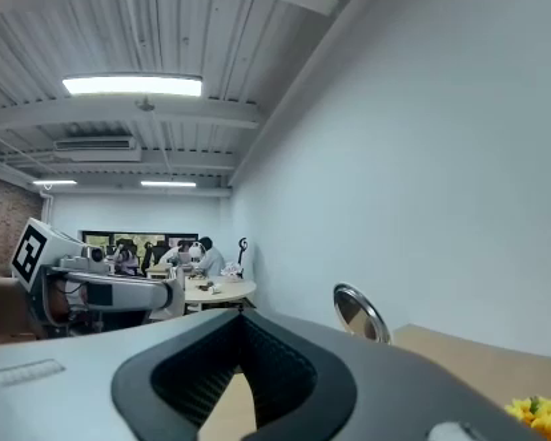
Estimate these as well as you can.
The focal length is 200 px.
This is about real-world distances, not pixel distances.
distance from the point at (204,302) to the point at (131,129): 9ft
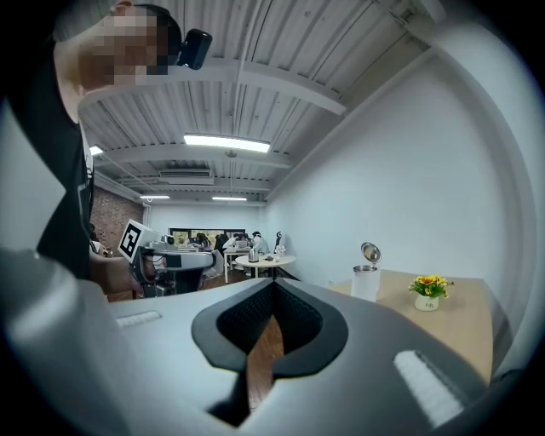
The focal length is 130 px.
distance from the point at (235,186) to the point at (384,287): 13ft
